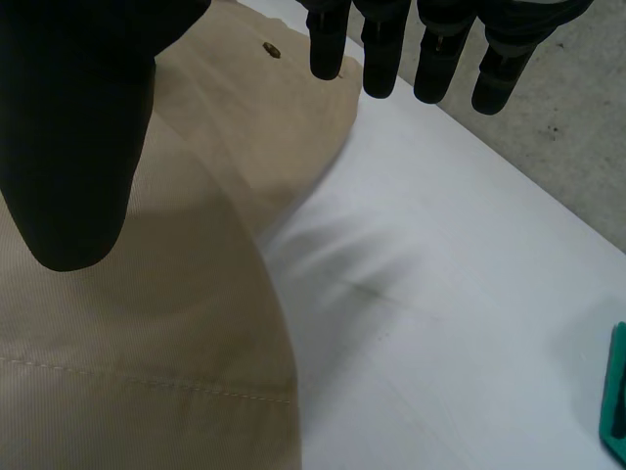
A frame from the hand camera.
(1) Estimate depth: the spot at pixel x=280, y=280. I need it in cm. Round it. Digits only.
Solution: 22
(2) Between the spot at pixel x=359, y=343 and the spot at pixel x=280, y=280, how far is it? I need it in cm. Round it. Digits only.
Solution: 6
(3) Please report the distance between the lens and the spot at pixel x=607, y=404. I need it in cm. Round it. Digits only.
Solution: 27
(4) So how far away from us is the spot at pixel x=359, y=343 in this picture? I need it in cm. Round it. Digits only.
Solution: 21
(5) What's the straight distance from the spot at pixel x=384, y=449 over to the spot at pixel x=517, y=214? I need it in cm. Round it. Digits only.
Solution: 38
